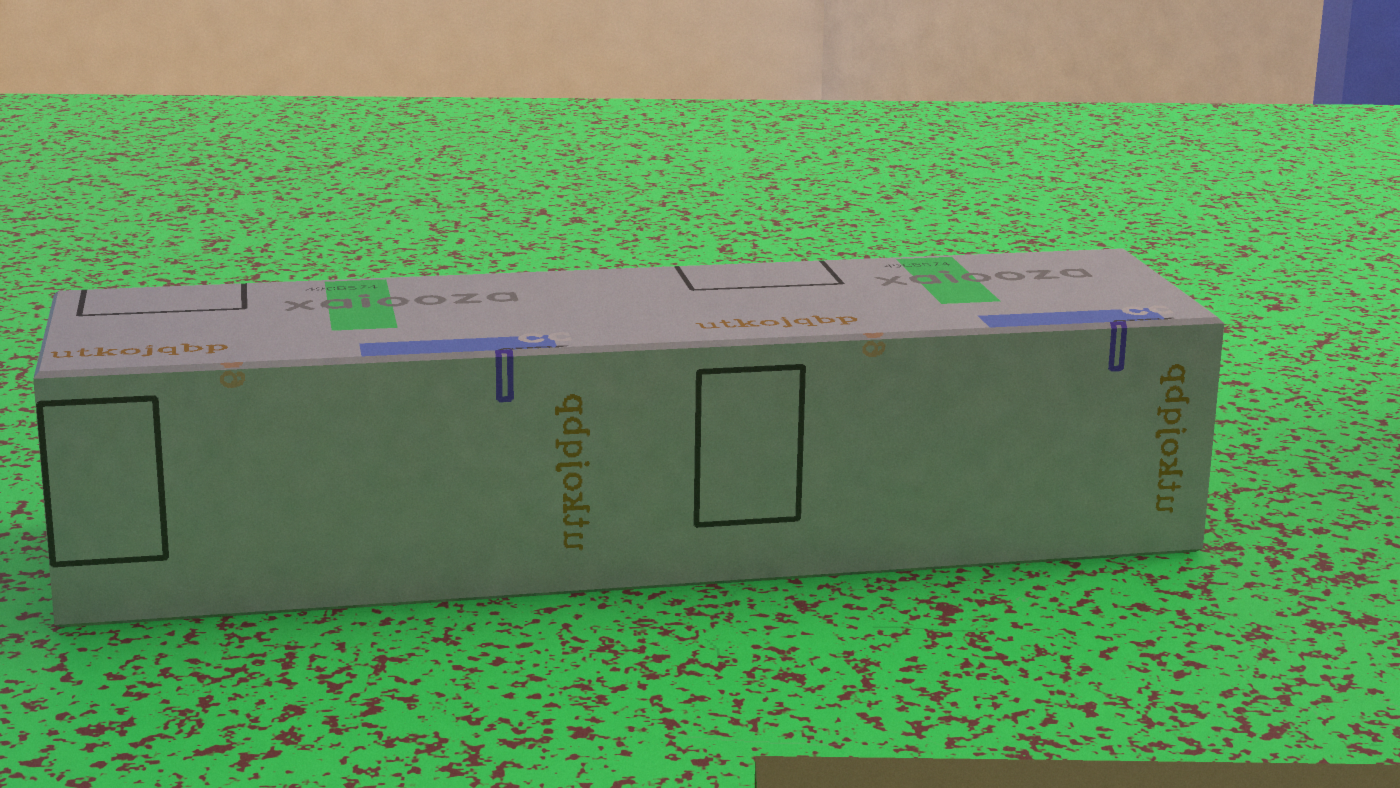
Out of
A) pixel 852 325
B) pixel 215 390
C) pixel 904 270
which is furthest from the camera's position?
pixel 904 270

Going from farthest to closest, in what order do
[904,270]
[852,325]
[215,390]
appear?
[904,270]
[852,325]
[215,390]

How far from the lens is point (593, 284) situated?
0.362m

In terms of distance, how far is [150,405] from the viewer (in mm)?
322

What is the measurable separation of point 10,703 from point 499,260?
0.748 feet

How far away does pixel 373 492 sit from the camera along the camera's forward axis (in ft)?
1.091

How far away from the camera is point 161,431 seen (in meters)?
0.323

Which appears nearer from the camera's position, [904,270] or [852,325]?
[852,325]

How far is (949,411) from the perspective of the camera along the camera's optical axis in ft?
1.136

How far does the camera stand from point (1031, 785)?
0.846 ft

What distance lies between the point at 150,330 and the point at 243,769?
0.076 m

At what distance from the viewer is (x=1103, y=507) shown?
35.7 cm

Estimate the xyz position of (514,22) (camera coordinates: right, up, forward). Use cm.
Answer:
(-34.1, 68.3, 417.7)

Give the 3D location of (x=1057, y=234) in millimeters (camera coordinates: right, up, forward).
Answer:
(86, 38, 548)

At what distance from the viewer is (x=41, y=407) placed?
319 mm

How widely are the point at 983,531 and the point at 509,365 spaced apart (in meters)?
0.080

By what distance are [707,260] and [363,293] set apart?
0.574 feet

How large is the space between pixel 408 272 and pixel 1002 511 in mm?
197

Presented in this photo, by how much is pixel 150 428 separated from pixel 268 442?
17 mm

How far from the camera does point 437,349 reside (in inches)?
12.98

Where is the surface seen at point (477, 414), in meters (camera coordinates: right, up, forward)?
(-0.032, -0.003, 0.332)

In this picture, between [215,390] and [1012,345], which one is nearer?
[215,390]
